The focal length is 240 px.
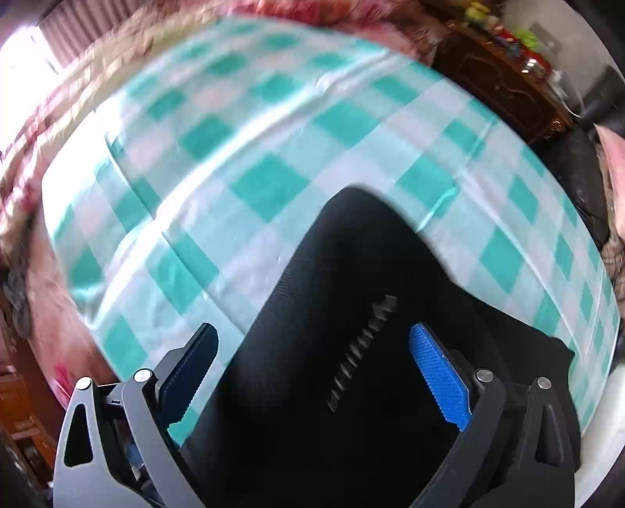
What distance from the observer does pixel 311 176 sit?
0.702 feet

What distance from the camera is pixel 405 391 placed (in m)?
0.141

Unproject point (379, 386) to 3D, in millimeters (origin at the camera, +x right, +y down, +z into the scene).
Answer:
(42, 82, 138)

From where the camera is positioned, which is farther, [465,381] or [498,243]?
[498,243]

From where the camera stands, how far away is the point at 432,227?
204mm

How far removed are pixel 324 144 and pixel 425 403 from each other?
0.809 feet

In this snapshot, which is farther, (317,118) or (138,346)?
(317,118)

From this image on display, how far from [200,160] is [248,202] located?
80 mm

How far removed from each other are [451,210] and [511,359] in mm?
162

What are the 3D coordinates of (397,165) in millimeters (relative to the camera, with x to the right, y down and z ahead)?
(83, -95, 219)

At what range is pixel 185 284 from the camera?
0.627 ft

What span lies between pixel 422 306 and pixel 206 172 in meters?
0.230

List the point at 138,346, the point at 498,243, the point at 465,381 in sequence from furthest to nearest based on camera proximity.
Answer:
the point at 498,243
the point at 138,346
the point at 465,381

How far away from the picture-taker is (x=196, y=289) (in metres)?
0.191

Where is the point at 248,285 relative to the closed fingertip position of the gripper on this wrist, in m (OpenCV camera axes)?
(-0.055, -0.016, 0.063)

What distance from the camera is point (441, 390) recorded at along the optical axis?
0.077 meters

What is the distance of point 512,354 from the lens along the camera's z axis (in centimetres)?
16.3

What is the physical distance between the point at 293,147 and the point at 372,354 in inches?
7.77

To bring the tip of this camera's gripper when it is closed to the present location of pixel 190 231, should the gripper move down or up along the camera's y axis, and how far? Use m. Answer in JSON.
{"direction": "up", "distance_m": 0.063}

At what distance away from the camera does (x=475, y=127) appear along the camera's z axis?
0.242m

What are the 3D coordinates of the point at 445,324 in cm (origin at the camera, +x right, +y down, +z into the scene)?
(9.9, 4.9, 16.0)

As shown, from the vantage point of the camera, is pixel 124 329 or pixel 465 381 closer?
pixel 465 381

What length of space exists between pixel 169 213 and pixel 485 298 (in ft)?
1.053

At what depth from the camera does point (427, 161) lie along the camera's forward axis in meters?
0.222

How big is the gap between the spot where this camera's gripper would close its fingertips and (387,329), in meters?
0.050

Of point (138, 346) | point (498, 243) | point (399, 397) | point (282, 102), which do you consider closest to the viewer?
point (399, 397)

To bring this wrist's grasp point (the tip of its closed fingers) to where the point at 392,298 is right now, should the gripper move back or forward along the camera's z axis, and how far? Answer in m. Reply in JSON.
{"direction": "forward", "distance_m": 0.024}
